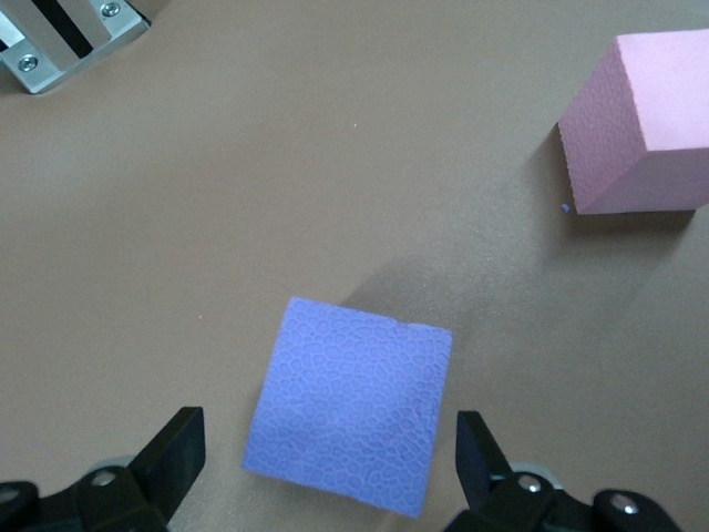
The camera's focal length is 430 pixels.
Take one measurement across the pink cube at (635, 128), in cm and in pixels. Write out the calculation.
Actual size ~ 8.2 cm
Edge pixels: (631, 34), (639, 210)
Size in the image = sqrt((639 - 631)**2 + (210 - 34)**2) = 176 px
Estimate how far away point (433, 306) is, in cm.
21.1
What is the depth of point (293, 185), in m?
0.234
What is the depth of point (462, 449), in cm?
14.2
